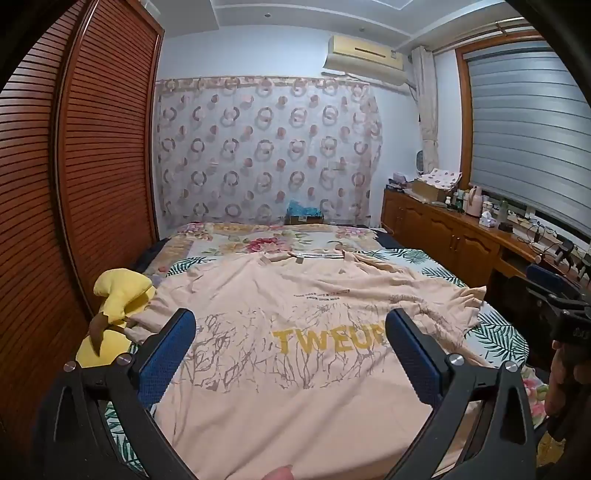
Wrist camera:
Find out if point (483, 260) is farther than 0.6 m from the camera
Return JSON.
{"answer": true}

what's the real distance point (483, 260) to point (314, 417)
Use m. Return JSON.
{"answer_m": 1.43}

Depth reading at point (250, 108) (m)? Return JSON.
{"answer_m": 1.79}

